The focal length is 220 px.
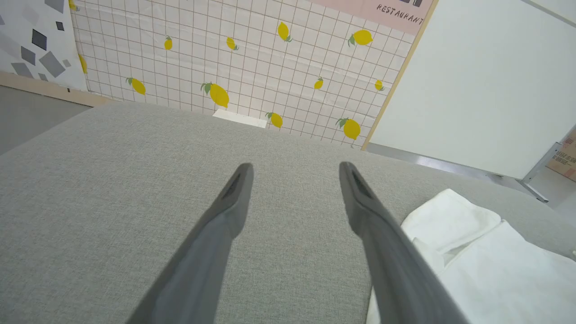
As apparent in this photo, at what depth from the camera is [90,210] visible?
216 mm

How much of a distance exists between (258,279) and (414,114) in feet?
3.92

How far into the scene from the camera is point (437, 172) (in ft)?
1.60

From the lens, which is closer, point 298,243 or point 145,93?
point 298,243

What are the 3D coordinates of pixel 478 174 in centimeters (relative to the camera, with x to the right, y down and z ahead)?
(119.0, 12.2, 132.1)

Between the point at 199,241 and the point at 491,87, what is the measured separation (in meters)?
1.46

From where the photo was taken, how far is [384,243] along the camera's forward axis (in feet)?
0.22

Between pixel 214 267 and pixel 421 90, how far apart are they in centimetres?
124.5

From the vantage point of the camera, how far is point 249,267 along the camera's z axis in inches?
8.10

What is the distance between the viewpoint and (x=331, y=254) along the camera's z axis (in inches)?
9.27

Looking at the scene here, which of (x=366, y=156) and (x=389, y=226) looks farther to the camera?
(x=366, y=156)

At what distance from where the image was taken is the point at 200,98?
0.94 m

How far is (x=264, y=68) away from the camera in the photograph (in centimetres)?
86.0

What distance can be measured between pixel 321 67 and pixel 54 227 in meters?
0.85

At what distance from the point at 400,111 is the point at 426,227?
0.98 metres

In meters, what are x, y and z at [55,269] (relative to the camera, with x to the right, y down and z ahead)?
(-0.190, 0.094, 0.167)

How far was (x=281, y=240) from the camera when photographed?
0.771 feet

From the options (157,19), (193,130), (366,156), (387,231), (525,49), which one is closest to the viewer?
(387,231)

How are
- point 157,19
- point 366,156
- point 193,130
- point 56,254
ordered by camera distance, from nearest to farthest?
point 56,254 → point 193,130 → point 366,156 → point 157,19

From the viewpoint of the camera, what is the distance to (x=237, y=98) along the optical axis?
0.93 metres

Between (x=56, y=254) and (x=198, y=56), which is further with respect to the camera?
(x=198, y=56)

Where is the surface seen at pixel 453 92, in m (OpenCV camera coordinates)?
(0.815, -0.308, 1.049)

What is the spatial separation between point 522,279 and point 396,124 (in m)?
1.02
